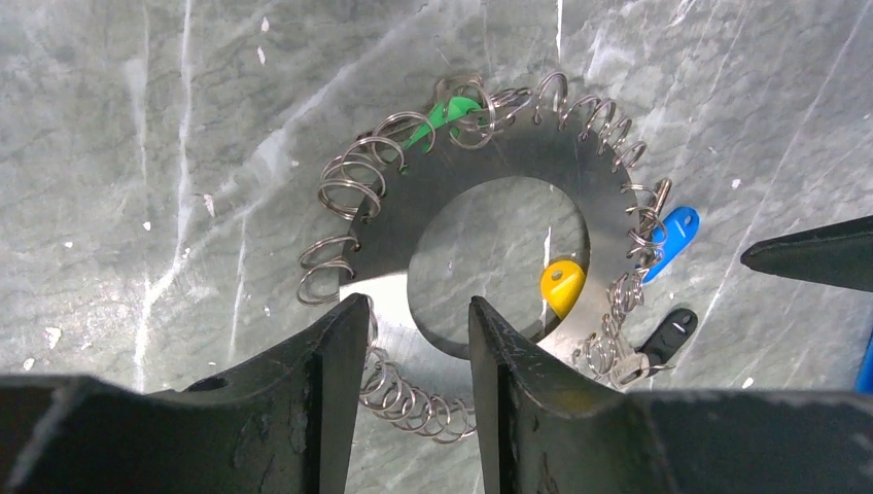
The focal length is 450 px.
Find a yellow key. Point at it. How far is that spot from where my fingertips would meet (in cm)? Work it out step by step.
Where the fingertips would meet: at (417, 302), depth ≈ 14.9 cm
Yellow key: at (562, 280), depth ≈ 21.3 cm
Forward = object depth − fingertip depth = 21.3 − 14.9 = 6.4 cm
Right of the fingertips ≈ 6.7 cm
Down from the fingertips ≈ -0.3 cm
Distance = √(forward² + right² + down²) = √(6.4² + 6.7² + (-0.3)²) = 9.3 cm
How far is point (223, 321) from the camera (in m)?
0.166
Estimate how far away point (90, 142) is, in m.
0.133
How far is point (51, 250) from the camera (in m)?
0.139
